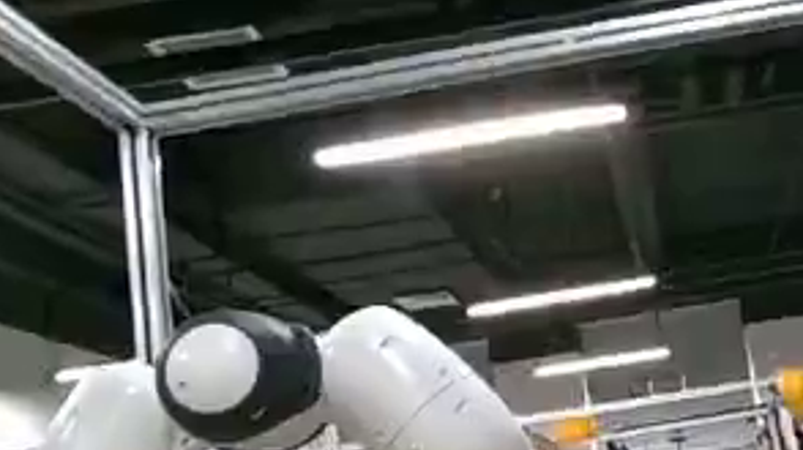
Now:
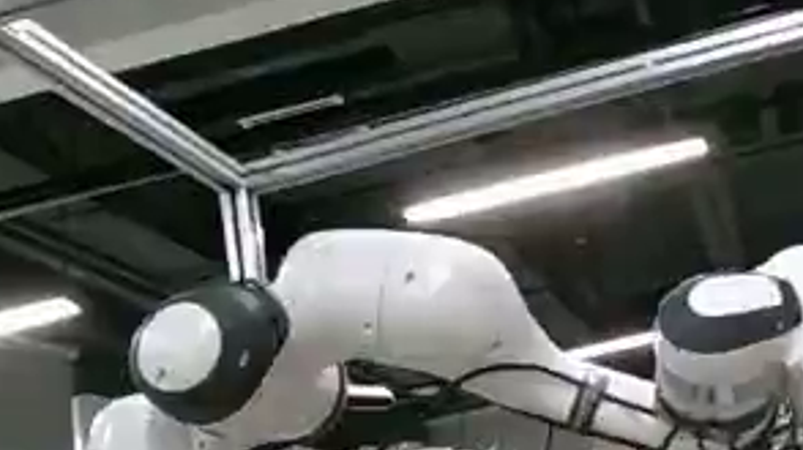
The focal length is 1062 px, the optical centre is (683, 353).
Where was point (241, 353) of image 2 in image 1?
moved
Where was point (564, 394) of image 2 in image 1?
moved
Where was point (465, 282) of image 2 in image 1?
moved
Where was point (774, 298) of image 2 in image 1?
moved
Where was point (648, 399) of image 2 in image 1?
moved
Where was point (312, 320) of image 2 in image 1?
moved
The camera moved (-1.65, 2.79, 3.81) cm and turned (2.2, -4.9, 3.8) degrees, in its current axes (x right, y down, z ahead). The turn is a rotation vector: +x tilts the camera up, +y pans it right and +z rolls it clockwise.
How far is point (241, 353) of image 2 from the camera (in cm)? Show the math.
Same point in image 1: it moved, so can't triangulate
Depth by eye ≈ 72.4 cm
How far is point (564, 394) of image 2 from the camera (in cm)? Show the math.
Same point in image 1: it moved, so can't triangulate
Depth by eye ≈ 80.7 cm
